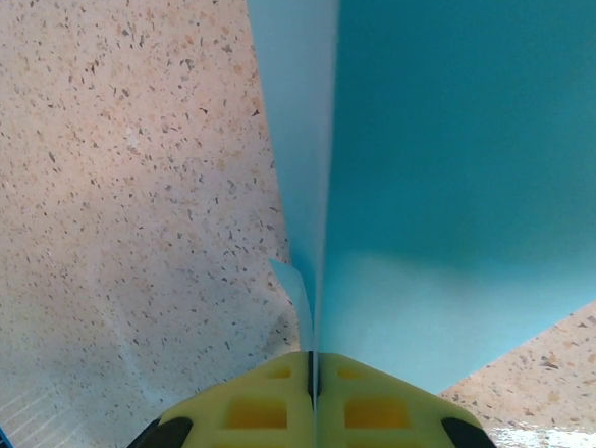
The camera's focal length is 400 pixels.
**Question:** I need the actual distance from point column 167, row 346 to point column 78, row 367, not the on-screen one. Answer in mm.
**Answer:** 118 millimetres

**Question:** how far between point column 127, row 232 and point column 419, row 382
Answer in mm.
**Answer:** 140 millimetres

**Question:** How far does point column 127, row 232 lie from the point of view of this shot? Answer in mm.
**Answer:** 187 millimetres

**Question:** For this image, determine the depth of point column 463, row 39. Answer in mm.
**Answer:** 86 millimetres

